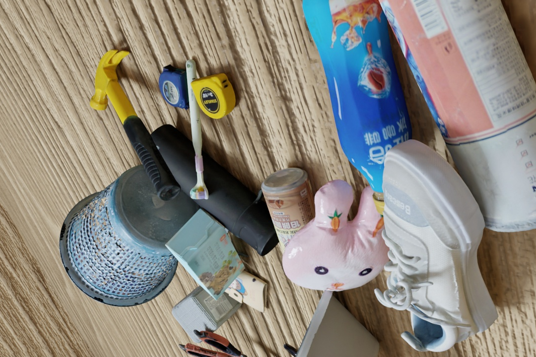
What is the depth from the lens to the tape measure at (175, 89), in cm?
64.4
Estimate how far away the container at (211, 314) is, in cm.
89.4
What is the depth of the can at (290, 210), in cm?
56.9
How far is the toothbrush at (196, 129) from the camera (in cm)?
61.8
